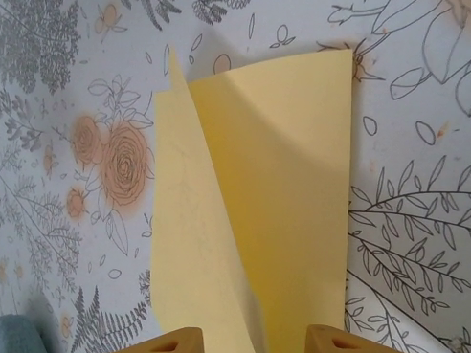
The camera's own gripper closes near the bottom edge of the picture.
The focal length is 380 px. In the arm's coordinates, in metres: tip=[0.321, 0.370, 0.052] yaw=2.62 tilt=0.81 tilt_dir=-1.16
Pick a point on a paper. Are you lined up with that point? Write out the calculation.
Paper: at (261, 190)
Where the gripper would land, going straight down: (325, 313)
Gap right in the image ≈ -0.023 m
Gap up in the image ≈ 0.040 m
Image right, in the arm's axes = (cos(yaw), sin(yaw)) = (cos(2.62), sin(2.62)) = (-0.867, 0.498)
Image up, in the arm's axes = (-sin(yaw), cos(yaw)) = (-0.498, -0.867)
Move = gap right * image right + gap up * image up = -0.023 * (-0.867, 0.498) + 0.040 * (-0.498, -0.867) = (0.000, -0.046) m
Goal = tip + move = (0.321, 0.370) + (0.000, -0.046) = (0.321, 0.324) m
Distance to move = sqrt(0.000^2 + (-0.046)^2) = 0.046 m
Lined up (within 0.02 m)? 0.046 >= 0.02, so no
